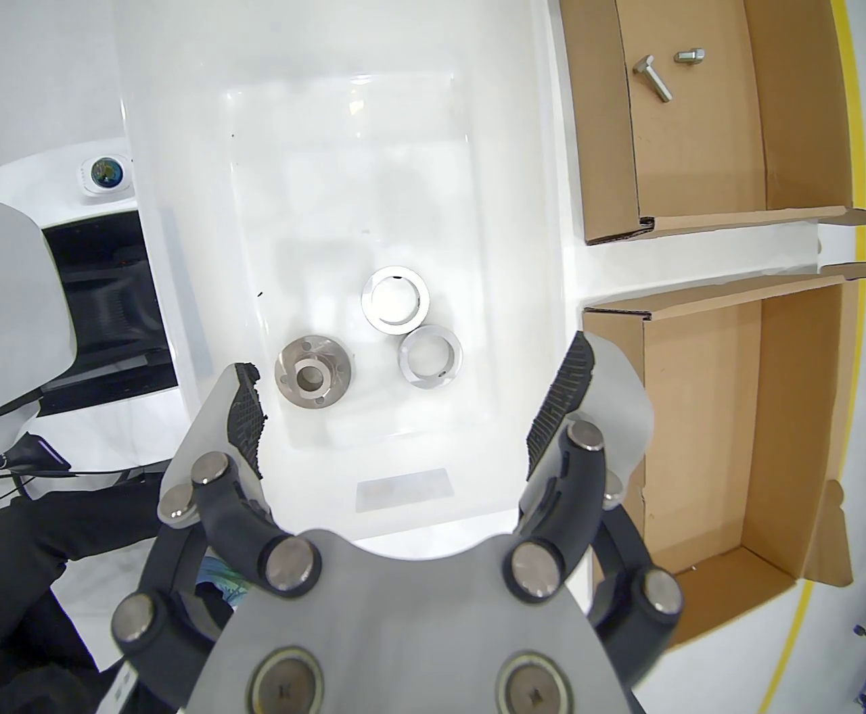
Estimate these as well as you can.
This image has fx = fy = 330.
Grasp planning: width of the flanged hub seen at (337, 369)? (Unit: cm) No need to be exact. About 6 cm across.
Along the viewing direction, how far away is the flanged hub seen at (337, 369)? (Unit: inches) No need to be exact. About 10 in from the camera.
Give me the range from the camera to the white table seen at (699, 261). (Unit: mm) Depth: 278 mm.
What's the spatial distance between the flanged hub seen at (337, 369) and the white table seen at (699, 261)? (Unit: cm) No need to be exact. Roughly 33 cm.
